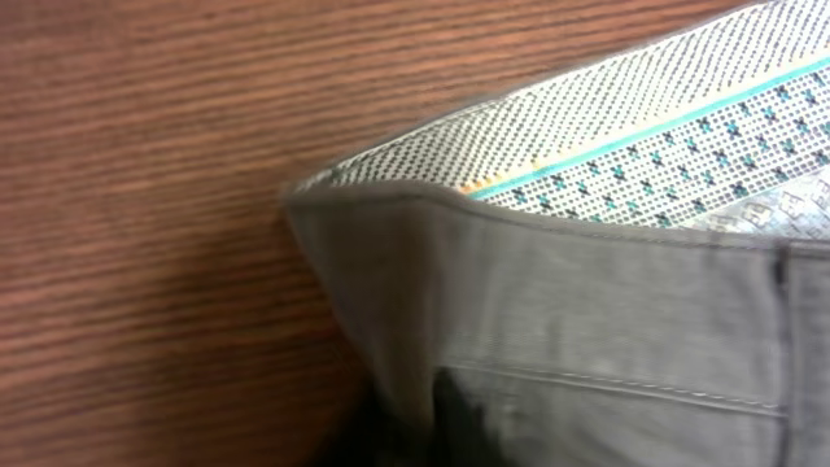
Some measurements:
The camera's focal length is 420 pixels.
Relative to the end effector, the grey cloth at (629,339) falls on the right.
